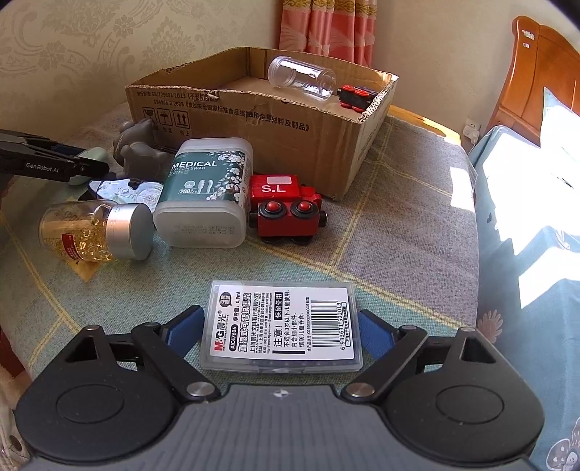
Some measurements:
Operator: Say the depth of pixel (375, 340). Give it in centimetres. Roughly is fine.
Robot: 11 cm
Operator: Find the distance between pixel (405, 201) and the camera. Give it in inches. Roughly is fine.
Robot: 9 in
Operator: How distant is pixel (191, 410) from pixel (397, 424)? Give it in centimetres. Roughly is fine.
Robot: 4 cm
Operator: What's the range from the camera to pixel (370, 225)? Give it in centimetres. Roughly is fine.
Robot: 21 cm
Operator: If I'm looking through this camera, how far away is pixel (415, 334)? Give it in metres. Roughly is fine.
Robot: 0.08 m
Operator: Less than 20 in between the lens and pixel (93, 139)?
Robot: yes
